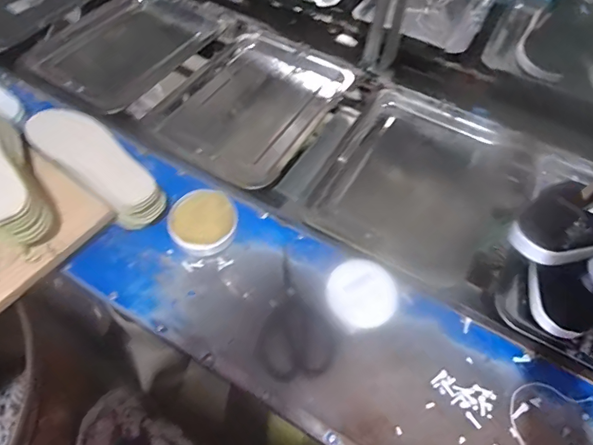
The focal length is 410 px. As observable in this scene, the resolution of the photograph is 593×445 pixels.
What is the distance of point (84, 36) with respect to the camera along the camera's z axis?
886mm

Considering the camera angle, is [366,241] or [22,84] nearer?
[366,241]

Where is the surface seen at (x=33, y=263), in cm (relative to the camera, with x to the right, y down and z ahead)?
(-36.4, 5.7, 57.7)

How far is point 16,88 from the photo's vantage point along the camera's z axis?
85.3cm

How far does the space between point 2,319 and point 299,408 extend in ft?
2.815

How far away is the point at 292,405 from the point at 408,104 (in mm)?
558

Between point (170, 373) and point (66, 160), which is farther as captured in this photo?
point (170, 373)

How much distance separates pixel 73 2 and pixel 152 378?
95.4cm

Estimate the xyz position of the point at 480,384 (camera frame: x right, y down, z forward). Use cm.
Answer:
(24.8, 21.8, 55.0)

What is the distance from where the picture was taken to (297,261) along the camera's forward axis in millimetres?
642

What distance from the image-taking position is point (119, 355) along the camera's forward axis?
3.680ft

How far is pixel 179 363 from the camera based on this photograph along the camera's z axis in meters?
1.141

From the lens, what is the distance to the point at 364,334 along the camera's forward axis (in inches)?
22.47

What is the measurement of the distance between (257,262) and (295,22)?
2.195ft

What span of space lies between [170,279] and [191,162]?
208 millimetres

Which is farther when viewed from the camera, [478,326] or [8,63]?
[8,63]

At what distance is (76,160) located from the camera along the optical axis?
0.654m

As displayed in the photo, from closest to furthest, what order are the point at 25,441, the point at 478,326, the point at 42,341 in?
1. the point at 25,441
2. the point at 478,326
3. the point at 42,341

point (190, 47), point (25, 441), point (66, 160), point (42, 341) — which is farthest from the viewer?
point (42, 341)

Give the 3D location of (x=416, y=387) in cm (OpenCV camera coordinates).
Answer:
(16.0, 22.0, 54.7)

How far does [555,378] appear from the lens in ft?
1.829

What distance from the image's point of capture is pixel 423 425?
1.712 feet

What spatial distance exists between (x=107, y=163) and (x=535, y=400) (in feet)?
2.297
